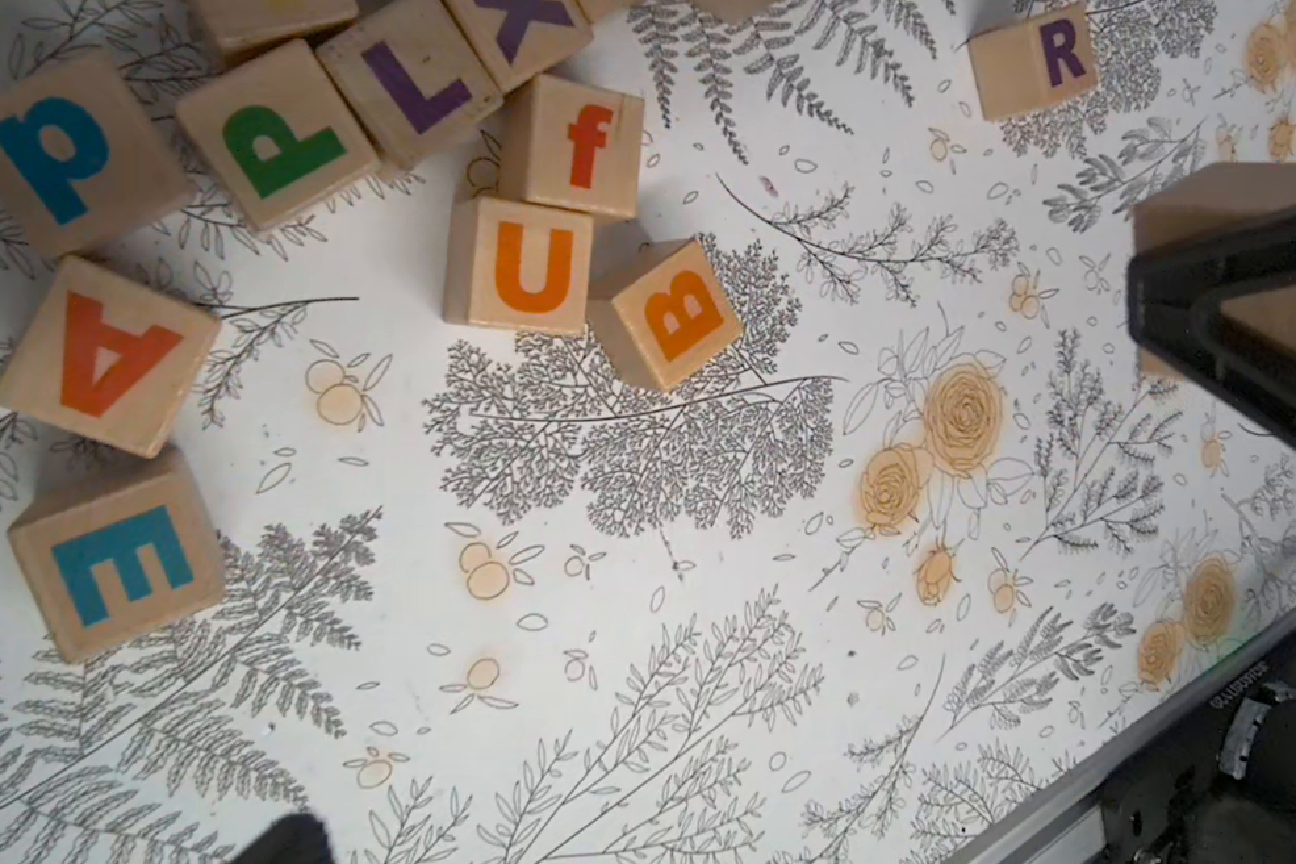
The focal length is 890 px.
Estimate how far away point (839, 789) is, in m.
0.313
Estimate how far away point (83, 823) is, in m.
0.202
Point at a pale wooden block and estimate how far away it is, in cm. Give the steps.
Position in the image: (116, 543)
Opposite edges: (87, 479), (153, 630)
Size in pixels = √((153 - 87)² + (630 - 479)²) = 165 px
Real size ≈ 3.2 cm
Depth = focal length · real size / size in pixels = 890 · 3.2 / 165 = 17.3 cm
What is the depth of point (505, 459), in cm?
24.8
